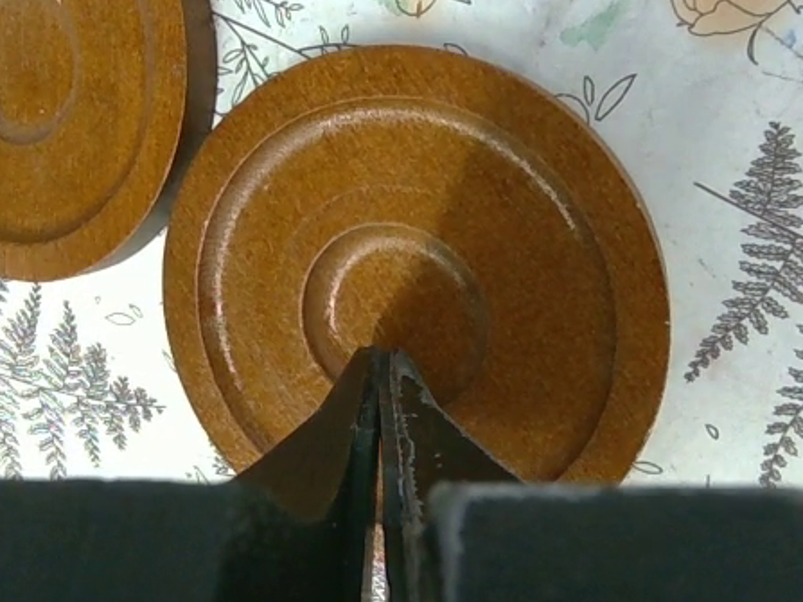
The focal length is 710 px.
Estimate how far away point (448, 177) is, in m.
0.136
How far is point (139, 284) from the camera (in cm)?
18.0
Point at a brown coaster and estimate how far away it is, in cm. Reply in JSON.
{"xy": [405, 198], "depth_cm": 14.0}
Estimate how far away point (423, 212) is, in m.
0.139
